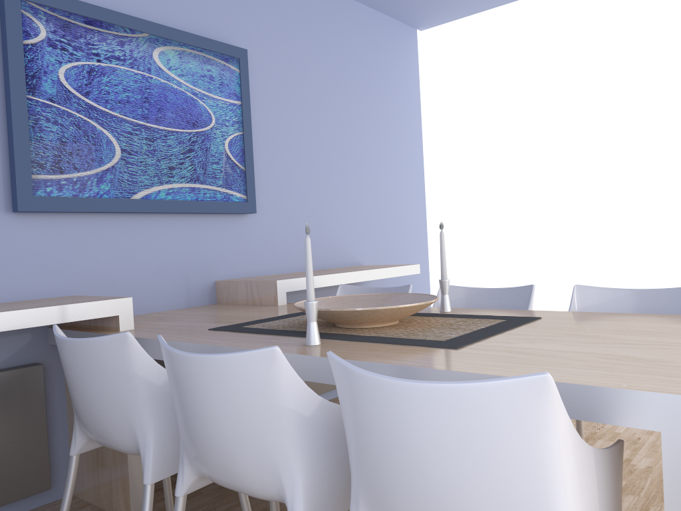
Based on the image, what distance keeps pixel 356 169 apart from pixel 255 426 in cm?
299

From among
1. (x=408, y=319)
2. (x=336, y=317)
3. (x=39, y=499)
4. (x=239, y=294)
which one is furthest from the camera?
(x=239, y=294)

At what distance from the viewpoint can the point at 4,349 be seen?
2.31 meters

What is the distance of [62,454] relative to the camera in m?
2.47

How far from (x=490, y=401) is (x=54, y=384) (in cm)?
213

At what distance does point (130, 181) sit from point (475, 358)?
6.28 ft

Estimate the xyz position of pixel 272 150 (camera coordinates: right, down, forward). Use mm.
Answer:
(-398, -621, 3476)

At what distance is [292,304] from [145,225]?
0.79 m

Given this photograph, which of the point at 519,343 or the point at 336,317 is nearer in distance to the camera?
the point at 519,343

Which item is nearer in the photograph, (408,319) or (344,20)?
(408,319)

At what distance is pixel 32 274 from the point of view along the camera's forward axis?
240 cm

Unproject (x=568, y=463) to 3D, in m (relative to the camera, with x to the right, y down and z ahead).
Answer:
(0.35, 0.32, 0.92)

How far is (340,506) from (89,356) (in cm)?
82

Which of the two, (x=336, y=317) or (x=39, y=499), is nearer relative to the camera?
(x=336, y=317)

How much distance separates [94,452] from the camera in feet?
7.74

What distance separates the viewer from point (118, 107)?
2.64m

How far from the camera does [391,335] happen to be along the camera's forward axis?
1.76 m

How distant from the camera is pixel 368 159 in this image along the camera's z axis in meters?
4.21

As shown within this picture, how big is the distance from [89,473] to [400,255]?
270 centimetres

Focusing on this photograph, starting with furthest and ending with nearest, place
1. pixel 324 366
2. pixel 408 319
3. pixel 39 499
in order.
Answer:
pixel 39 499, pixel 408 319, pixel 324 366

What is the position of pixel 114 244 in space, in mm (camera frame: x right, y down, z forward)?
(-1029, -50, 2680)

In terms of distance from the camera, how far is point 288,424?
1272mm

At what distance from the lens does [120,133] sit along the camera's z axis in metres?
2.65
